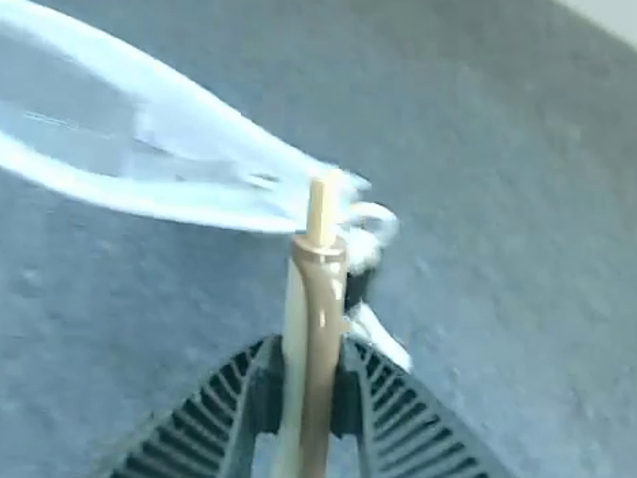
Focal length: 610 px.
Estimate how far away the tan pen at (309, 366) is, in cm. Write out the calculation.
Real size ≈ 1.0 cm
Endpoints: (285, 365), (335, 369)
Size in pixels = √((335 - 285)² + (369 - 365)²) = 50 px
Distance = focal length · real size / size in pixels = 610 · 1.0 / 50 = 12.2 cm
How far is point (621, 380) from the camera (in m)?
0.329
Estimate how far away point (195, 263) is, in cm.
34.0
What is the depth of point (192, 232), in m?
0.348
